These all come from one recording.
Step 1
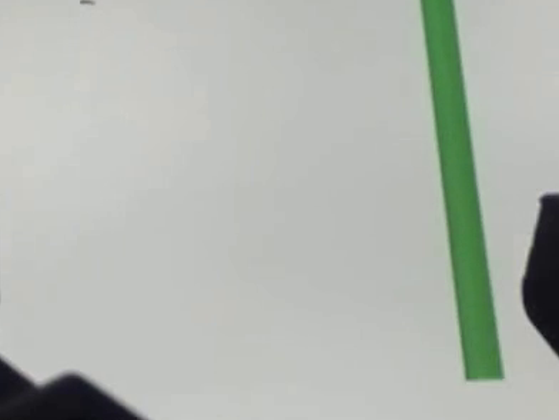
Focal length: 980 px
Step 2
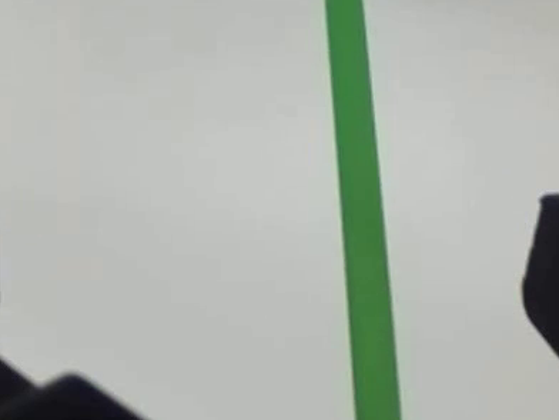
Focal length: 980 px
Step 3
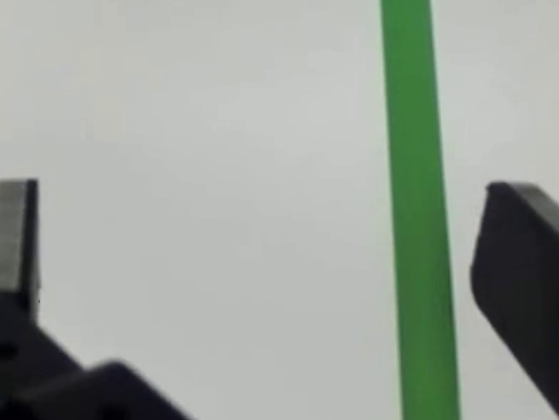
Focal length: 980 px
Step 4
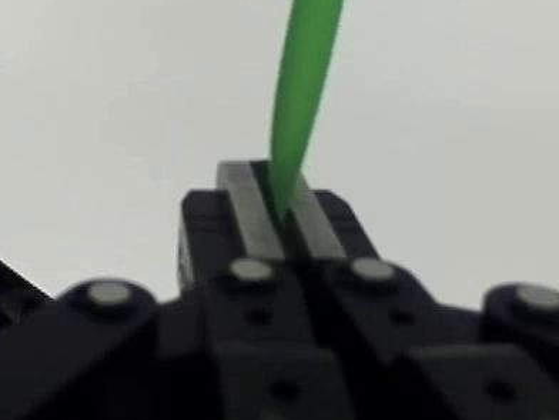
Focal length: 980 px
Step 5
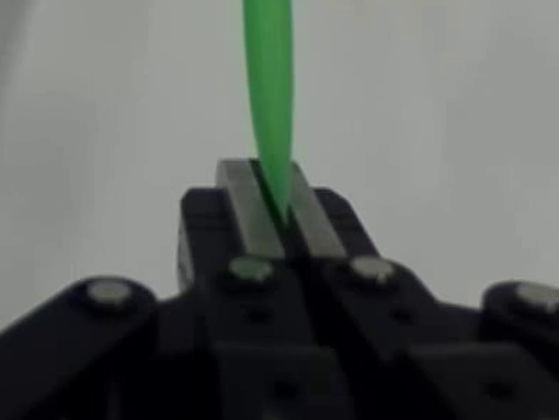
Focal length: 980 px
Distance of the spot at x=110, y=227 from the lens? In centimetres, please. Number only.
21.6
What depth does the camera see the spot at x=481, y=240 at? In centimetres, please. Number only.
22.3
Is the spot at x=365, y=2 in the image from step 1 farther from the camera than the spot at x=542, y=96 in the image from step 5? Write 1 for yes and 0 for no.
1
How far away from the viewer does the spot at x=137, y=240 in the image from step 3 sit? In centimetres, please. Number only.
44.7
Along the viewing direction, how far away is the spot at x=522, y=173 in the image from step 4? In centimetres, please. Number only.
54.0
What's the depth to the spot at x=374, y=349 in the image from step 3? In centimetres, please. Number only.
47.4
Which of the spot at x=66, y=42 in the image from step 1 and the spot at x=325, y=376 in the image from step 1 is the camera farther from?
spot at x=325, y=376 in the image from step 1
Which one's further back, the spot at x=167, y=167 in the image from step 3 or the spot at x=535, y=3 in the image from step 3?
spot at x=167, y=167 in the image from step 3
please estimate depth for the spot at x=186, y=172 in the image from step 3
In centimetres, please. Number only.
41.2
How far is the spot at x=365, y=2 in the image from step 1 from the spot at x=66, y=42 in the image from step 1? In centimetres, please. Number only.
14.5
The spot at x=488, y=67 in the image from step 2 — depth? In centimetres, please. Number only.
38.8
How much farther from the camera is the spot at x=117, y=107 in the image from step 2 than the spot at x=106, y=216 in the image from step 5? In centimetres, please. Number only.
20.2
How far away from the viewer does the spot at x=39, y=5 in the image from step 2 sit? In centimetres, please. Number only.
38.5
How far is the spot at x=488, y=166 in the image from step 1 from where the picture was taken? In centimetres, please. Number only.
48.9
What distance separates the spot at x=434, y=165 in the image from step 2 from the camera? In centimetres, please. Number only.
42.1
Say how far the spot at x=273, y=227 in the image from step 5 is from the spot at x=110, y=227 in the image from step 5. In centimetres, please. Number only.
7.6
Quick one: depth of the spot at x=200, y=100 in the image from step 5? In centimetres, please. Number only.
21.3
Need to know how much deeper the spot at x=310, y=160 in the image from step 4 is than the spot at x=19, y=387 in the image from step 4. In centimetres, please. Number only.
45.1
